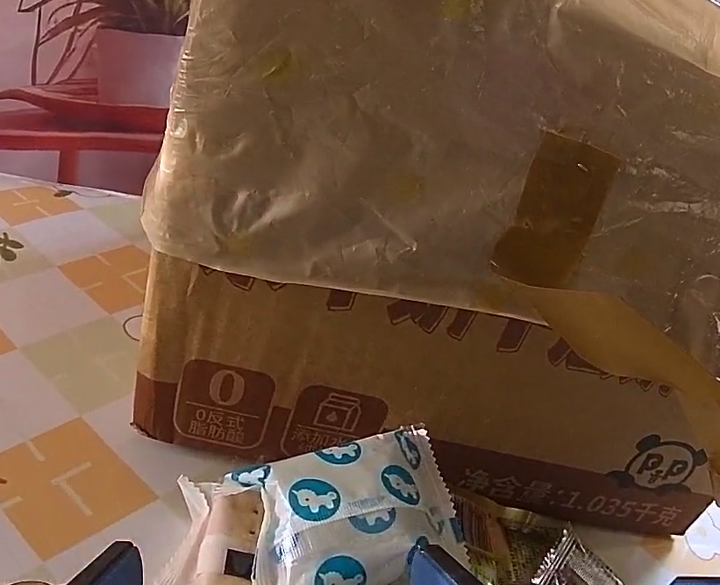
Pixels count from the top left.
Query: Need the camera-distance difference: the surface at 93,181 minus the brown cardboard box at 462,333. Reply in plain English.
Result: I'd say 43.2 centimetres.
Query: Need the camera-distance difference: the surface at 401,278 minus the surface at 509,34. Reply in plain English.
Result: I'd say 3.9 centimetres.
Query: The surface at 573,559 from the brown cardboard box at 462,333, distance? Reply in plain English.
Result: Somewhere around 12.6 centimetres.
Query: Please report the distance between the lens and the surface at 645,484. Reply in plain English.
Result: Around 28.2 centimetres.
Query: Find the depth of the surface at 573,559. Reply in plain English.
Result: The depth is 26.9 centimetres.
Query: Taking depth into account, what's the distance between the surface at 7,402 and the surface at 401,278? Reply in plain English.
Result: My estimate is 17.7 centimetres.
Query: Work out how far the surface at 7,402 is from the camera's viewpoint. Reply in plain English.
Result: I'd say 25.3 centimetres.
